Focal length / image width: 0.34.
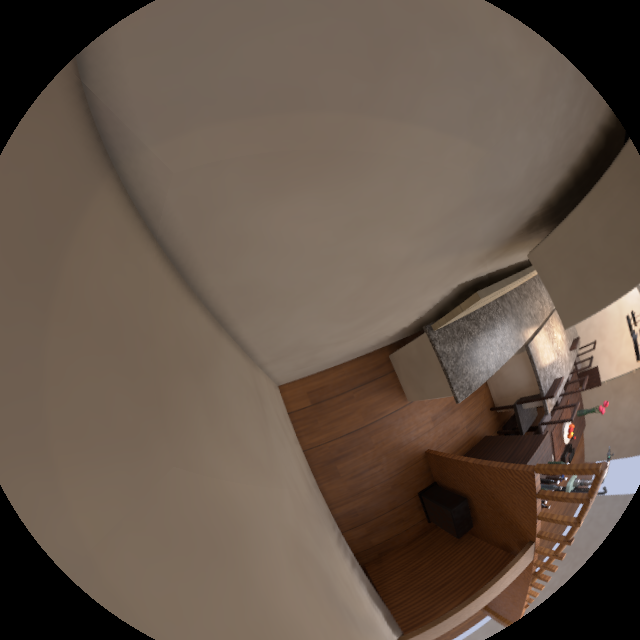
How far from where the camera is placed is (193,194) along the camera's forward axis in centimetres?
19.9

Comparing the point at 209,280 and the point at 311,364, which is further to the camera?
the point at 311,364

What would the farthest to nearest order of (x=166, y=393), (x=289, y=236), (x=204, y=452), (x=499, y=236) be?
1. (x=499, y=236)
2. (x=289, y=236)
3. (x=204, y=452)
4. (x=166, y=393)

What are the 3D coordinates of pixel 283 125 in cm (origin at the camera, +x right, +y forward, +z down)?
(-3.9, 16.5, -20.9)

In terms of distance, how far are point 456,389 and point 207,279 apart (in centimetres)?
169.4

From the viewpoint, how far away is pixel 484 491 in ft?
3.394

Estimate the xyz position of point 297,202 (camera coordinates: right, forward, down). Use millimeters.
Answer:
(-32, 280, -169)

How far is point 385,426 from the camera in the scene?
204.2cm

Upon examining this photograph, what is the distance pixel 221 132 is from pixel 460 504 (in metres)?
2.600

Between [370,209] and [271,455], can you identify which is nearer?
[370,209]

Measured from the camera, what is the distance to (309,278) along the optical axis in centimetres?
49.0

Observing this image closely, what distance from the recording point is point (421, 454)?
1.931 m

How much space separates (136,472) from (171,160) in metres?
0.280

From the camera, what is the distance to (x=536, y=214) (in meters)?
0.558

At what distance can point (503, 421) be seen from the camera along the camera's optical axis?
2.111 metres

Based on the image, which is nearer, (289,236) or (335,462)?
(289,236)

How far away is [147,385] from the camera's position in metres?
0.143

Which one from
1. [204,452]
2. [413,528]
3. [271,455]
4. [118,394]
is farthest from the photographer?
[413,528]

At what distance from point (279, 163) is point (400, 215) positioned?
273 mm

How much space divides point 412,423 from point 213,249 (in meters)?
2.481

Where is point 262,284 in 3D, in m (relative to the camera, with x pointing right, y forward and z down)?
(-0.120, 0.439, -0.074)

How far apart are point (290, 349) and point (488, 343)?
174.1cm

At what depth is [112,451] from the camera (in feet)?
0.232
